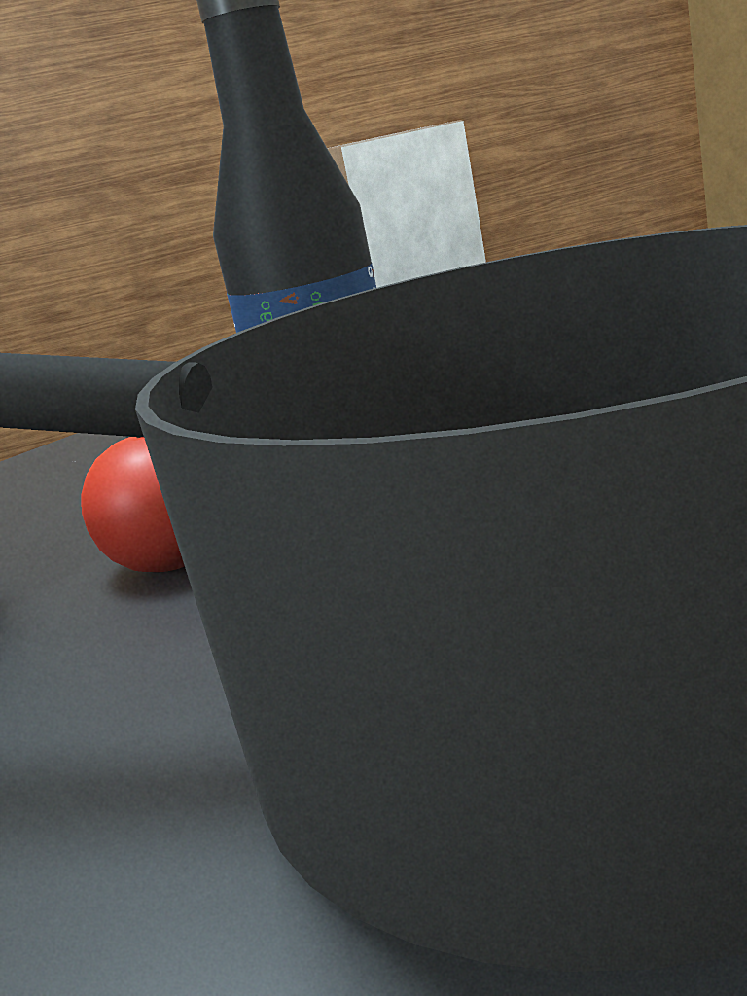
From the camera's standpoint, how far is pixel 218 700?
1.112 ft

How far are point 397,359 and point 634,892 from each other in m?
0.201

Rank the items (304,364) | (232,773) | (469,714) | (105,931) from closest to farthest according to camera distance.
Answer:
(469,714) → (105,931) → (232,773) → (304,364)

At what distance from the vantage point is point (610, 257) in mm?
338

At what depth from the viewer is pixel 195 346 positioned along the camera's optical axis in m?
2.813

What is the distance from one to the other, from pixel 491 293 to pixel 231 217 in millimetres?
109

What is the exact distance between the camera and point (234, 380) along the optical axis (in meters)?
0.307

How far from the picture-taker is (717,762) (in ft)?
0.606

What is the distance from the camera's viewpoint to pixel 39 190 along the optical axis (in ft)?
8.511

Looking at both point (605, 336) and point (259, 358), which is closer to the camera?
point (259, 358)

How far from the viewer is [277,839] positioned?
0.256 metres

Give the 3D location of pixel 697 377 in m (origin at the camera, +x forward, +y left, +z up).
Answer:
(0.337, -0.107, 0.039)

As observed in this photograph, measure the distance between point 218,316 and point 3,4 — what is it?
899 mm

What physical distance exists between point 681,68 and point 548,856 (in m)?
3.240

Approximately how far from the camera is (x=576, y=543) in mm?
170

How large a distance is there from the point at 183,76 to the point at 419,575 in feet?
8.931

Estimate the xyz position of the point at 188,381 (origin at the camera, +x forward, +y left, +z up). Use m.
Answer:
(0.280, 0.051, 0.032)

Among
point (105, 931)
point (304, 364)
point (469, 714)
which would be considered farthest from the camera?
point (304, 364)

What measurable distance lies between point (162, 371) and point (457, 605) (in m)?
0.131

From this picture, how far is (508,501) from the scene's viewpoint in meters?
0.169

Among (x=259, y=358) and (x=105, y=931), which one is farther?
(x=259, y=358)

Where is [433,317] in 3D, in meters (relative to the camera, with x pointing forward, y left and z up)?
(0.349, -0.020, 0.061)
